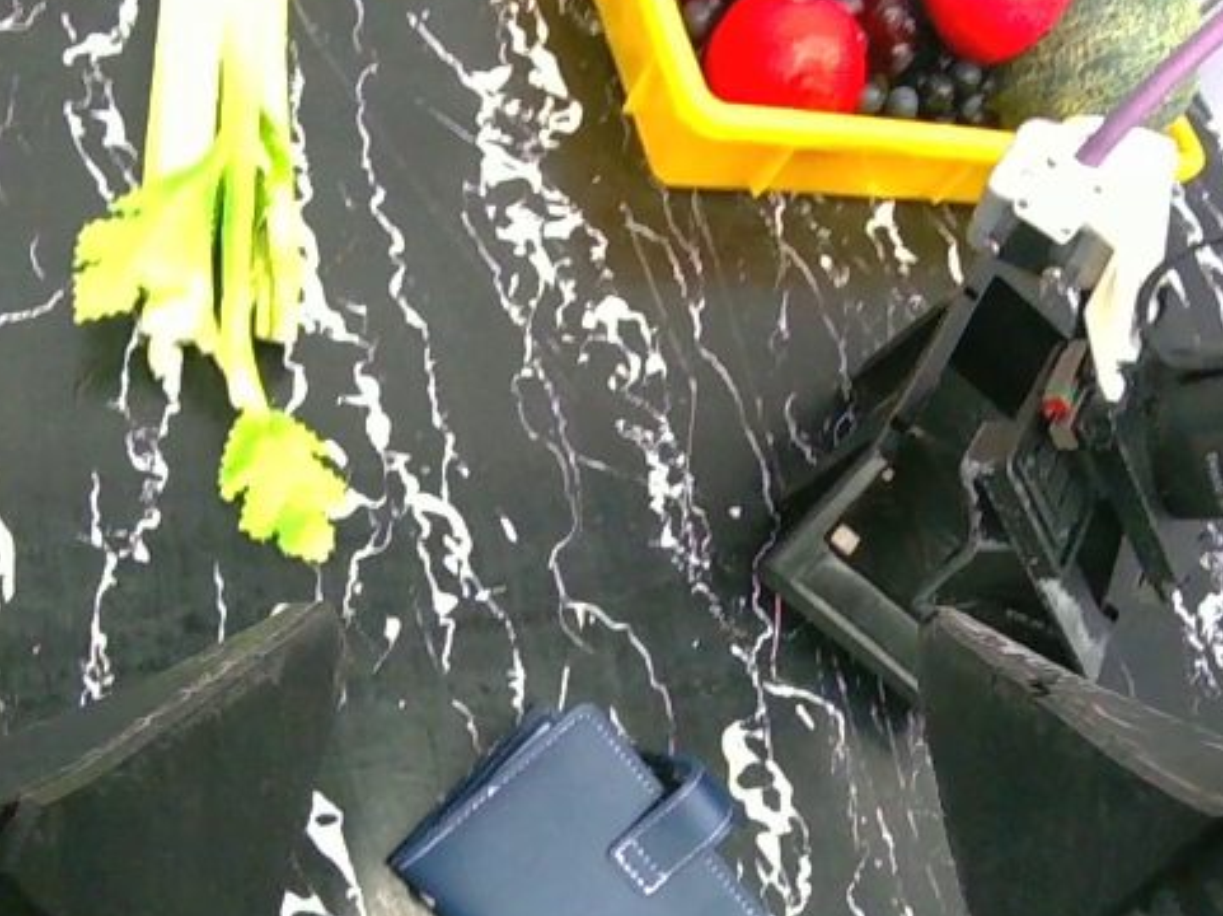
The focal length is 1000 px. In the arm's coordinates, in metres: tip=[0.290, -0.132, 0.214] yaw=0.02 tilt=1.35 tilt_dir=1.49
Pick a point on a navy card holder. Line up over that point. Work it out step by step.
Navy card holder: pixel (570, 866)
Where the gripper would land: (364, 821)
Gap right in the picture ≈ 0.061 m
Gap up in the picture ≈ -0.012 m
Picture right, in the arm's axes = (cos(yaw), sin(yaw)) = (cos(0.02), sin(0.02)) = (1.000, 0.020)
Picture up, in the arm's axes = (-sin(yaw), cos(yaw)) = (-0.020, 1.000)
Move = gap right × picture right + gap up × picture up = 0.061 × (1.000, 0.020) + (-0.012) × (-0.020, 1.000) = (0.061, -0.011) m
Goal = tip + move = (0.290, -0.132) + (0.061, -0.011) = (0.351, -0.143) m
Distance to move = √(0.061² + (-0.011)²) = 0.062 m
Lined up to begin with (within 0.02 m)? 0.062 ≥ 0.02, so no
